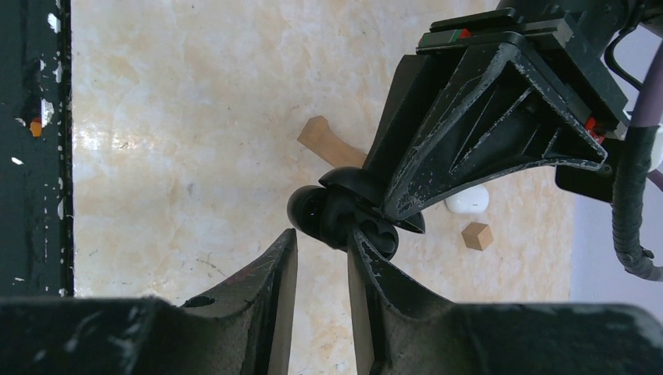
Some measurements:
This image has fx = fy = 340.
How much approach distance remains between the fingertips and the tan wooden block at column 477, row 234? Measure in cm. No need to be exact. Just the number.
15
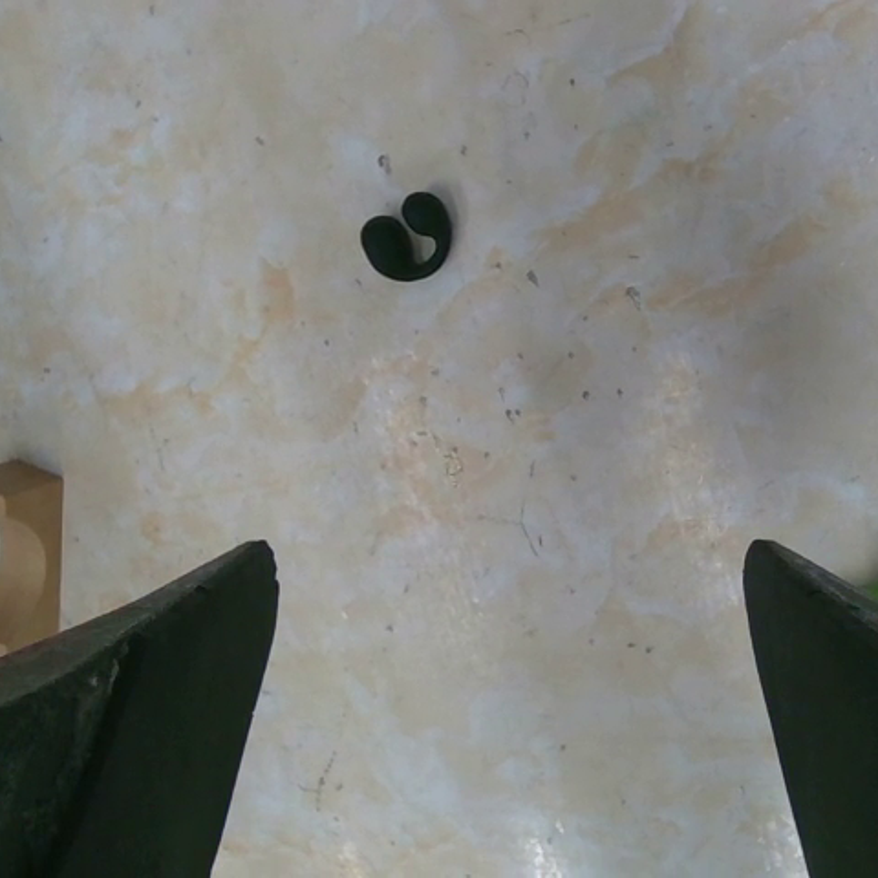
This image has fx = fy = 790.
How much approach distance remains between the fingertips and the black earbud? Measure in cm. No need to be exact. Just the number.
11
